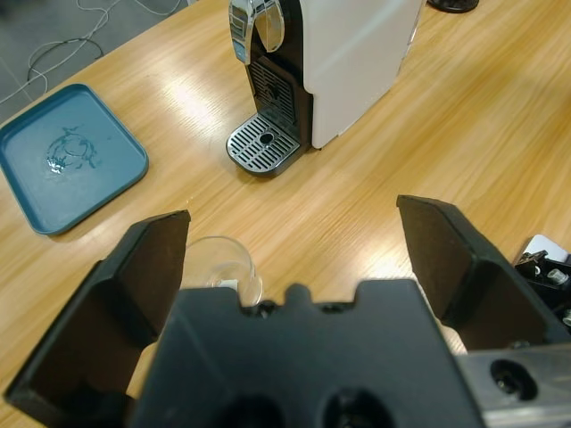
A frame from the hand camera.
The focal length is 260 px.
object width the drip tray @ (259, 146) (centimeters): 9
